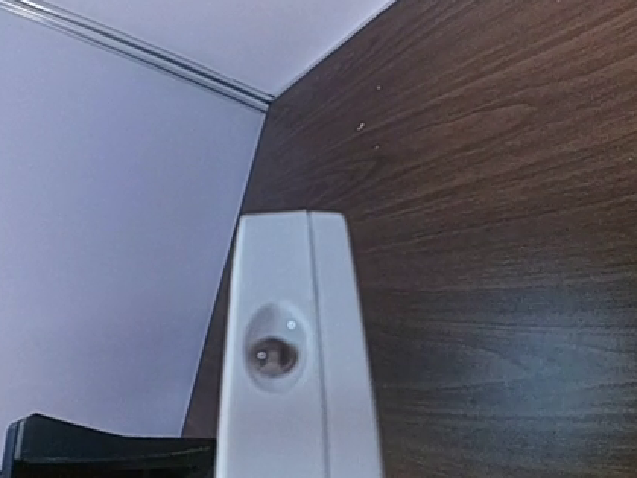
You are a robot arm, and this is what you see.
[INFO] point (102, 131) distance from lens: 82.7cm
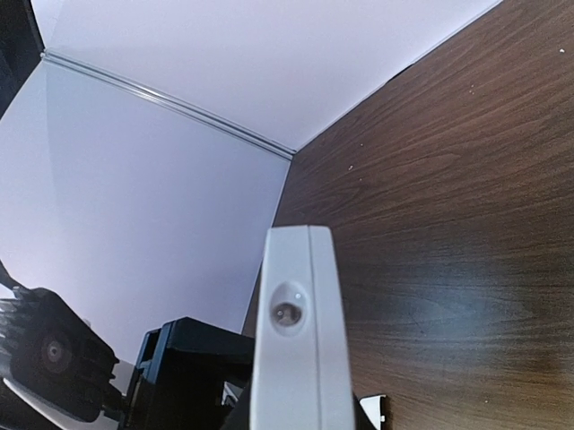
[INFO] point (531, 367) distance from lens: 16.4cm
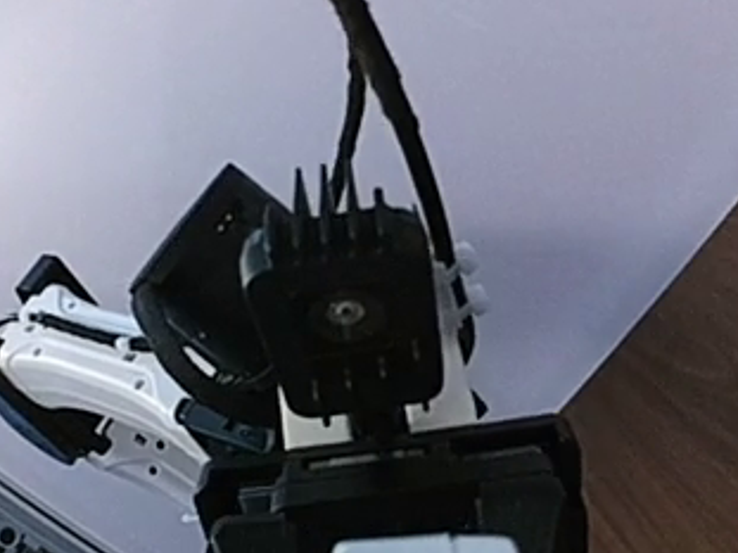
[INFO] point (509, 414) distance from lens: 79.7cm
